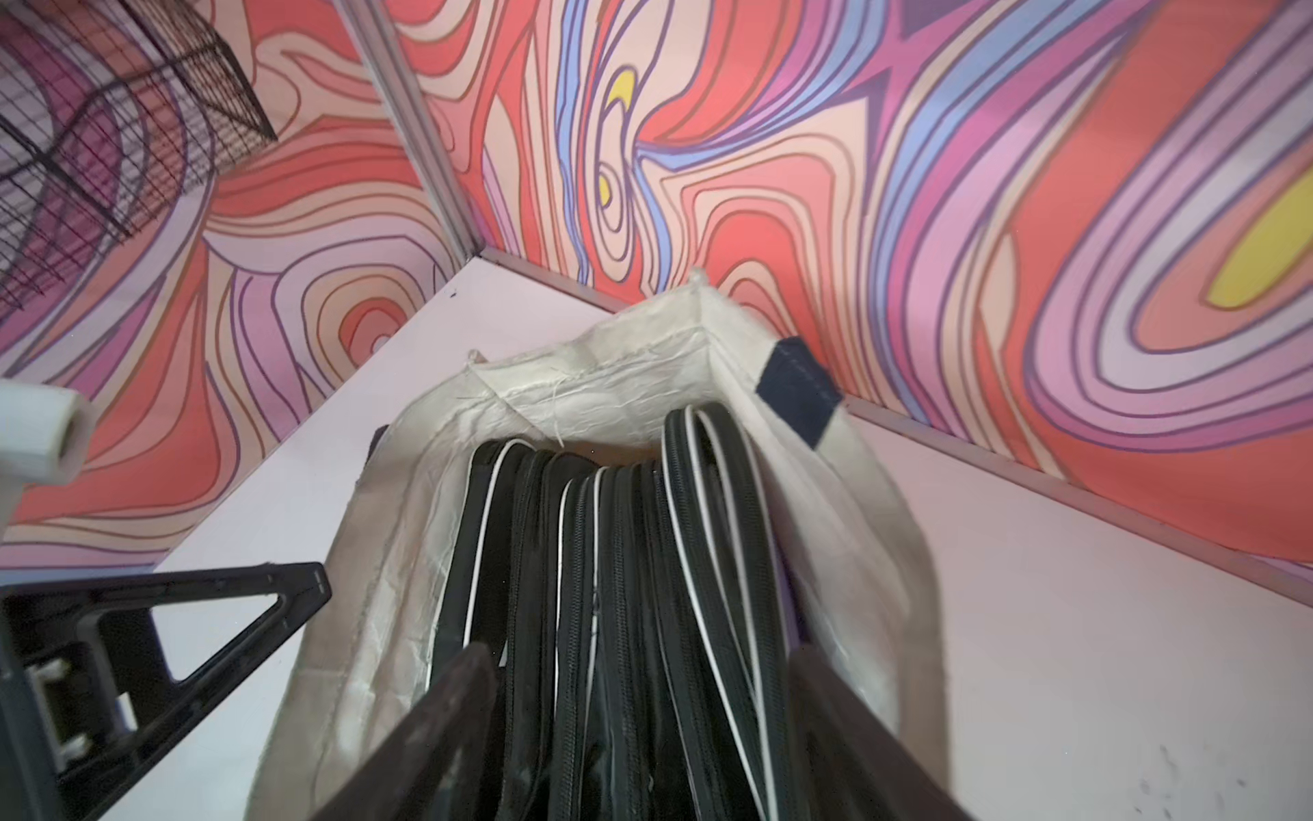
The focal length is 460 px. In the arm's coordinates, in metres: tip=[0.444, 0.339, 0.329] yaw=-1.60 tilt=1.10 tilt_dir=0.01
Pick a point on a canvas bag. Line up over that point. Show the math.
Canvas bag: at (686, 349)
Going straight down, the gripper lands at: (662, 729)
Gap right in the image: about 0.019 m
Gap up in the image: about 0.165 m
Image right, in the arm's axes = (cos(yaw), sin(yaw)) = (cos(-1.60), sin(-1.60)) = (-0.029, -1.000)
Image up, in the arm's axes = (-sin(yaw), cos(yaw)) = (1.000, -0.029)
Move = gap right * image right + gap up * image up = 0.019 * (-0.029, -1.000) + 0.165 * (1.000, -0.029) = (0.164, -0.024) m
Target = tip + move = (0.444, 0.339) + (0.164, -0.024) = (0.608, 0.315) m
Length of the move = sqrt(0.164^2 + (-0.024)^2) = 0.166 m
Lined up before moving (within 0.02 m)? 0.166 >= 0.02, so no
